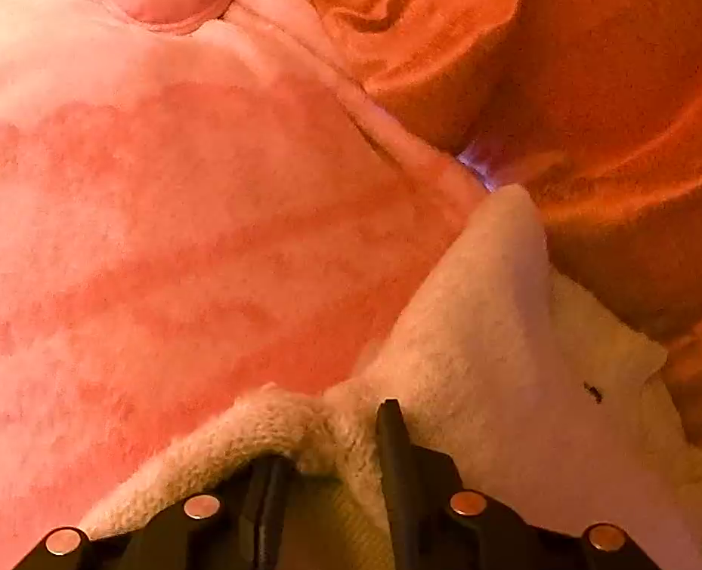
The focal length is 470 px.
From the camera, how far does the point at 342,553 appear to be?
90 millimetres

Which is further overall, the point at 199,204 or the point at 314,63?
the point at 314,63

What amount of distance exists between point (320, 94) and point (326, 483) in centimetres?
18.2

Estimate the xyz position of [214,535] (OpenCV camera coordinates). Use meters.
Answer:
(-0.022, 0.041, 0.067)

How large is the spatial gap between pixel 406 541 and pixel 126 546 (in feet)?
0.156

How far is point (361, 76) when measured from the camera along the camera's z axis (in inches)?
9.70

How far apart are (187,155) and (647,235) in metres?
0.272

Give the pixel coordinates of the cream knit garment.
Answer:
(492, 350)

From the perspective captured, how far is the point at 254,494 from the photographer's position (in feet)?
0.250

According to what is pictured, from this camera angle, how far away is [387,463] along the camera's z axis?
0.290 feet

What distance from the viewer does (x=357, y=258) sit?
162 mm

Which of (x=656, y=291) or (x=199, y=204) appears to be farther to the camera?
(x=656, y=291)

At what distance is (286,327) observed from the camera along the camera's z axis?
0.415 feet

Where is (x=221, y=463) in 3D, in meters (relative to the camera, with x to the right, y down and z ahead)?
(-0.024, 0.034, 0.082)

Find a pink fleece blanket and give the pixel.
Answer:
[46, 229]

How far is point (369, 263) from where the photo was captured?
164 millimetres

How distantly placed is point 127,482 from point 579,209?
28.8 centimetres

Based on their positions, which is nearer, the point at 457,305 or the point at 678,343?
the point at 457,305

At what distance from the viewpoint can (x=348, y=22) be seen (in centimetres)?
24.8
